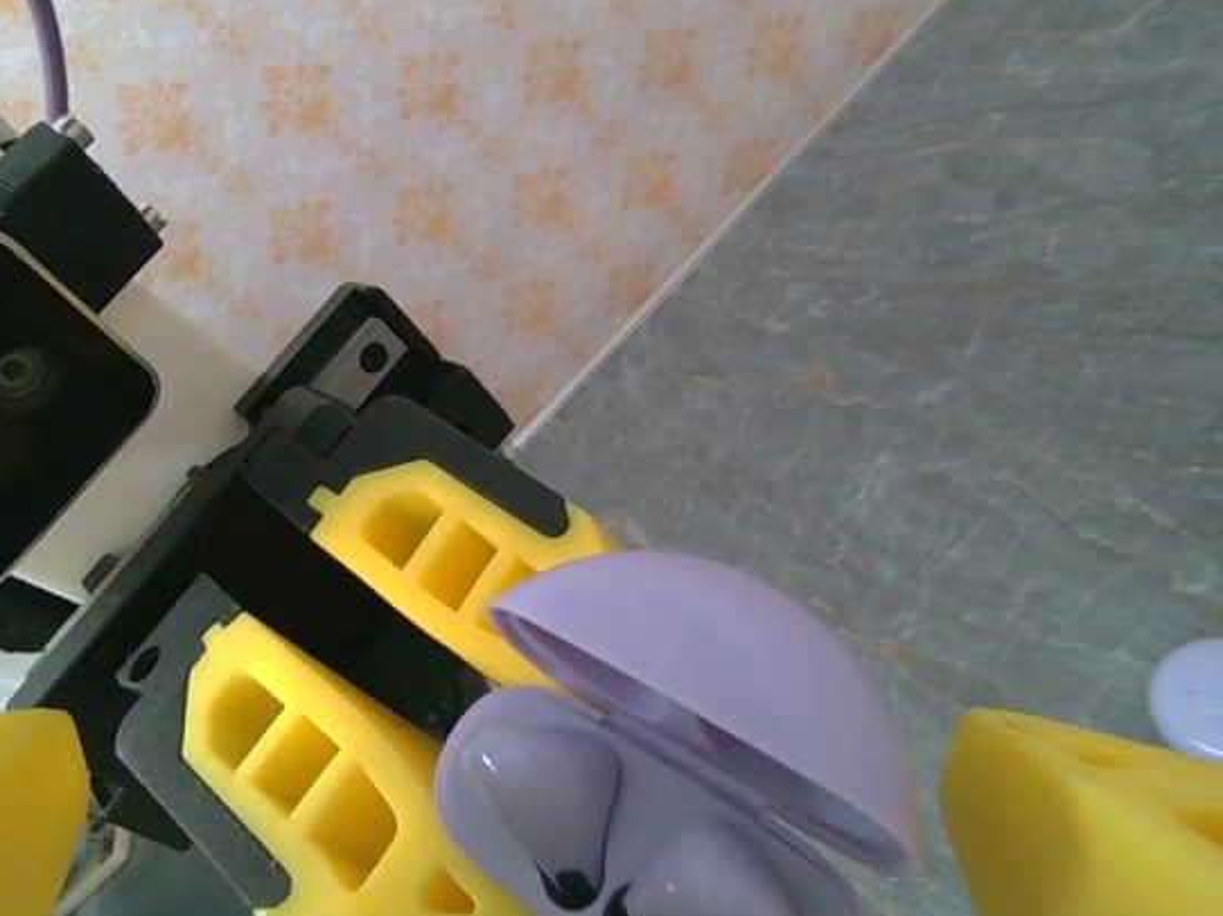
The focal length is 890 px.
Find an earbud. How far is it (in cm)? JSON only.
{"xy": [549, 781], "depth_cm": 9.1}
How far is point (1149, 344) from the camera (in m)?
0.408
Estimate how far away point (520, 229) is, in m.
0.712
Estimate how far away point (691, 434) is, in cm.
58.6
